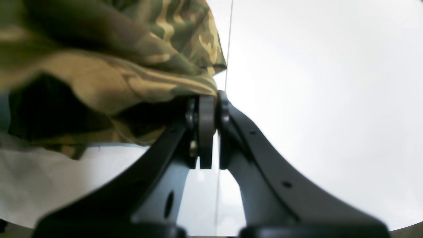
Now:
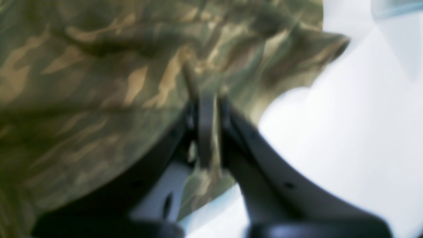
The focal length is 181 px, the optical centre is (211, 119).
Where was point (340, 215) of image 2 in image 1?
on the gripper
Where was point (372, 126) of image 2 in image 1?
out of view
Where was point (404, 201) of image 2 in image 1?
out of view
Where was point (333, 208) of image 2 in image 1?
on the gripper
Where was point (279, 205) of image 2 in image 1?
on the gripper
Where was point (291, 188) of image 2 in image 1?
on the gripper
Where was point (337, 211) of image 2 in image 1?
on the gripper
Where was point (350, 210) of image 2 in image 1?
on the gripper
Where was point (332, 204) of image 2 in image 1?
on the gripper
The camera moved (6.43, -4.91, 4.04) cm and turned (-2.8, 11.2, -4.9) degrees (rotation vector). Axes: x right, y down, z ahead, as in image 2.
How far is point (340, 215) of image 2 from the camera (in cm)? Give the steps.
Match in image 1: it moves with the camera, so can't triangulate
Estimated depth ≈ 4.6 cm
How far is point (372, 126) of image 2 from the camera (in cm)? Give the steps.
Match in image 1: out of view, so can't triangulate
Estimated depth ≈ 31.3 cm
